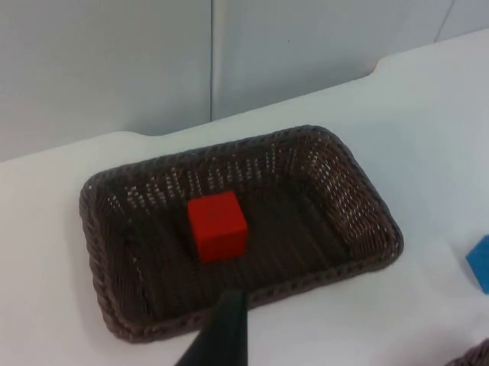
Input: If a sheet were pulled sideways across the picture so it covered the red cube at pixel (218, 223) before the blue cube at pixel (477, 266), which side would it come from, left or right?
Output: left
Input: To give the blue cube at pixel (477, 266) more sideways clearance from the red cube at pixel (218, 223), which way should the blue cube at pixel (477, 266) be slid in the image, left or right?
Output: right
